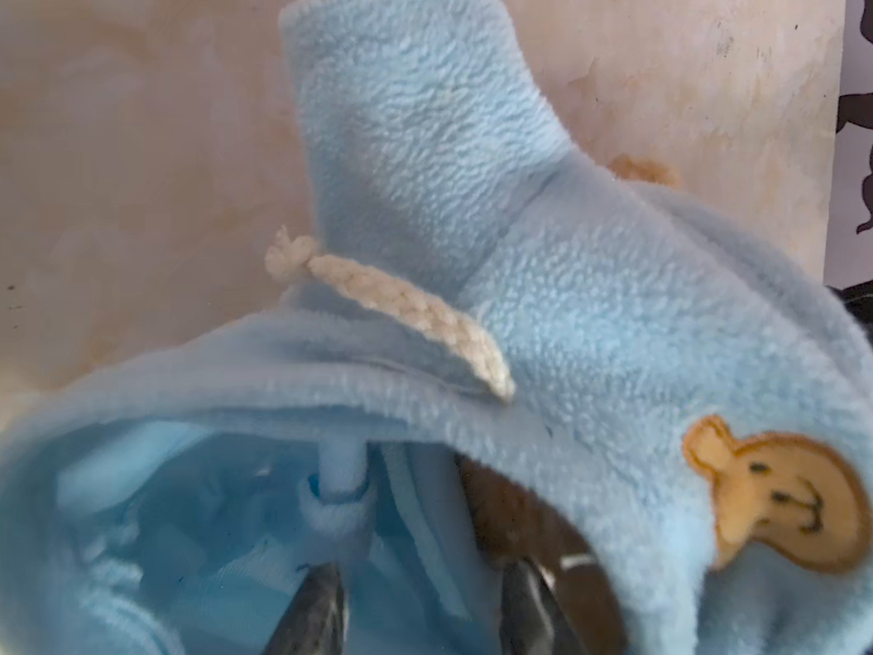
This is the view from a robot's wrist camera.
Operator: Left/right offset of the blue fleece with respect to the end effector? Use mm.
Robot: 30 right
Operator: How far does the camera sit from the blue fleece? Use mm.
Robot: 82
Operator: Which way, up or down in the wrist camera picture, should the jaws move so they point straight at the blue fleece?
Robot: up
